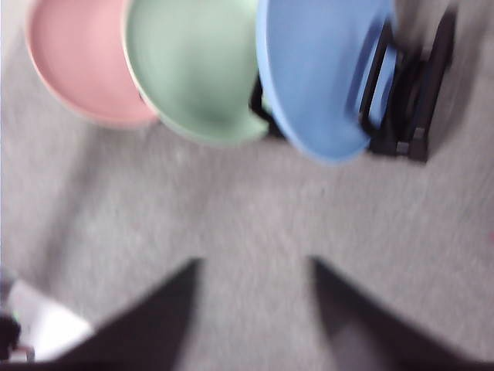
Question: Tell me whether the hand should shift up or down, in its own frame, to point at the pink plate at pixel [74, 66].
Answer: up

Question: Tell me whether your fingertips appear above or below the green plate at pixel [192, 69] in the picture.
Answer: below

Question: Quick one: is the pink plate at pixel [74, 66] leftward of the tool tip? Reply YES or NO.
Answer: YES

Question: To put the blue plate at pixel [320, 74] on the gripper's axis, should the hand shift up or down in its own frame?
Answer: up

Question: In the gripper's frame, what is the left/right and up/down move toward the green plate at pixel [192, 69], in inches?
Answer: left: 2.6 inches and up: 2.0 inches

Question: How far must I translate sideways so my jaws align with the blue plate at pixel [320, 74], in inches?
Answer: right: 2.3 inches

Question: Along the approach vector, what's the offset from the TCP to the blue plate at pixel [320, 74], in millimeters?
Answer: 220 millimeters

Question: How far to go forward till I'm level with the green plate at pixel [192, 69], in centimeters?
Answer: 29.5 centimeters

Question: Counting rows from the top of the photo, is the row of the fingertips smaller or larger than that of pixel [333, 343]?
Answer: smaller

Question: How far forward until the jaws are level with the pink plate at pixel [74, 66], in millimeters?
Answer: 370 millimeters

